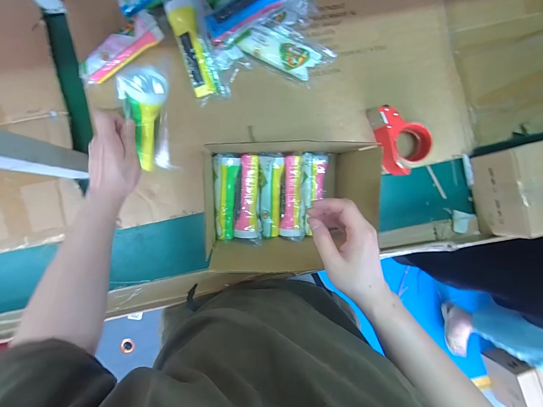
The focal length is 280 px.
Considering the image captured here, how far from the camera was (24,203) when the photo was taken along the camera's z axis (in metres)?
0.557

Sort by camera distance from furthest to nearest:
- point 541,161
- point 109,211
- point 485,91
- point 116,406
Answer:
point 485,91
point 541,161
point 109,211
point 116,406

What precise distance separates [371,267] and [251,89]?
1.386ft

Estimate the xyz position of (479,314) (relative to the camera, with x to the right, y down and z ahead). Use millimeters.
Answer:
(888, 476, 1199)

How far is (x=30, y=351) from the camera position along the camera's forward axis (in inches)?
10.26

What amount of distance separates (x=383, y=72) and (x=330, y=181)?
0.269 meters

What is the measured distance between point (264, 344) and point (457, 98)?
66.5 centimetres

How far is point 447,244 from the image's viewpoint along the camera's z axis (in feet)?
1.933

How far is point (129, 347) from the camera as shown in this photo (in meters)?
0.828

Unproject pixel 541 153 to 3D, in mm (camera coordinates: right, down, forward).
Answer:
(505, -92, 535)

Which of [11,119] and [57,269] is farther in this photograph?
[11,119]

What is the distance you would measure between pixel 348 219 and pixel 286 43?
410 millimetres

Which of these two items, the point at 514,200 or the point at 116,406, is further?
the point at 514,200

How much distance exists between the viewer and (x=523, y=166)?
20.63 inches

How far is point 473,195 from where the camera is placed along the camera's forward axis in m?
0.631

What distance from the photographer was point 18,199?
22.26 inches

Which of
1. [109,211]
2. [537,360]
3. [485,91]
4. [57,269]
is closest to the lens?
[57,269]

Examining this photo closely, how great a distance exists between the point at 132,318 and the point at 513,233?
0.970 meters

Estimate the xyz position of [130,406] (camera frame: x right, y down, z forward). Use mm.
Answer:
(-103, 147, 196)

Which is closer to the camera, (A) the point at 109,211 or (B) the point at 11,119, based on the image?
(A) the point at 109,211

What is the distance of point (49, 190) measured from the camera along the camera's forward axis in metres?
0.574

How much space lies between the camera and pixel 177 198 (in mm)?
583

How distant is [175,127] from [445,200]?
0.609m
